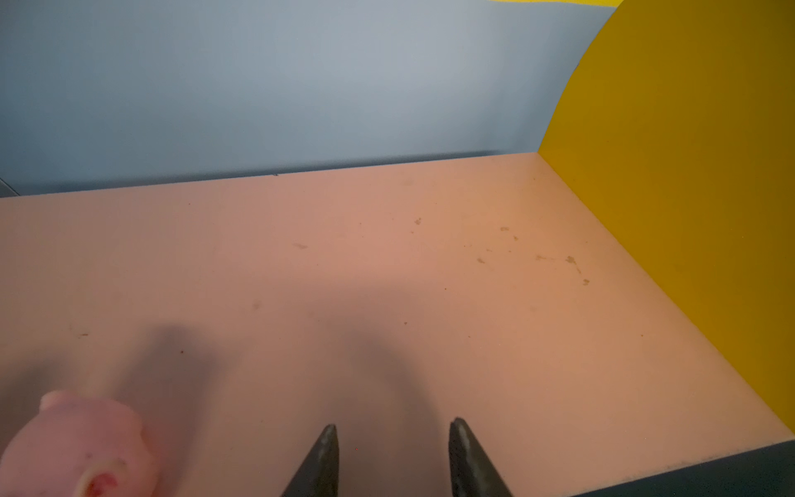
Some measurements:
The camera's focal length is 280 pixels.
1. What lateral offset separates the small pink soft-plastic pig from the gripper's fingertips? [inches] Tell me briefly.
My estimate is 4 in left.
